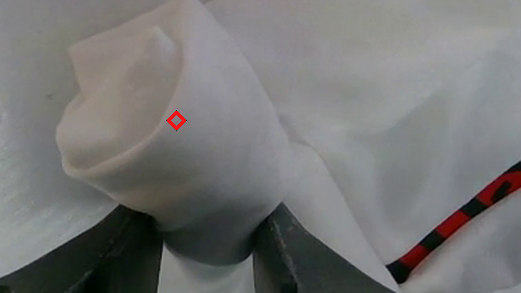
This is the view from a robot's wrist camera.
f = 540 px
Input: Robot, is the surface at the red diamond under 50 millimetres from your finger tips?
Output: yes
